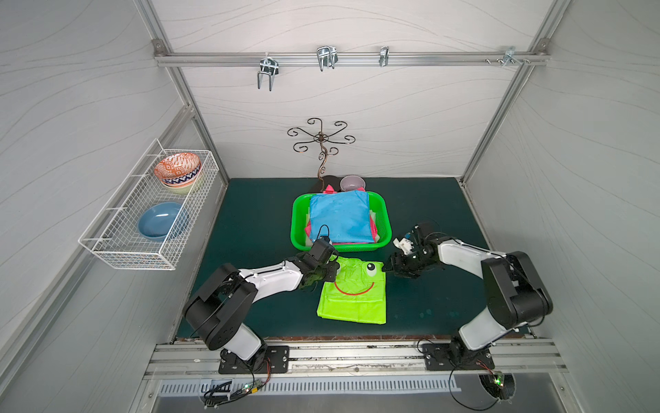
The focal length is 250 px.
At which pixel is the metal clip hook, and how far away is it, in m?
(327, 56), 0.774 m
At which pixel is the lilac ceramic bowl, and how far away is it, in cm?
(347, 183), 115.3 cm
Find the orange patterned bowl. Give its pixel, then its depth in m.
(177, 169), 0.750 m
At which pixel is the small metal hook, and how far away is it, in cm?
(384, 59), 79.3 cm
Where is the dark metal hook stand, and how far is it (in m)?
(321, 138), 0.933 m
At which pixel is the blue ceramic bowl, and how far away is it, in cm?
(155, 222), 66.8 cm
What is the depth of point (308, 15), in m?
0.75
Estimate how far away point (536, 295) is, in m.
0.47
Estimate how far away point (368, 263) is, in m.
0.94
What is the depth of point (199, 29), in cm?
78.0
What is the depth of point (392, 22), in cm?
76.3
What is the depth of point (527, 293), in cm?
47.8
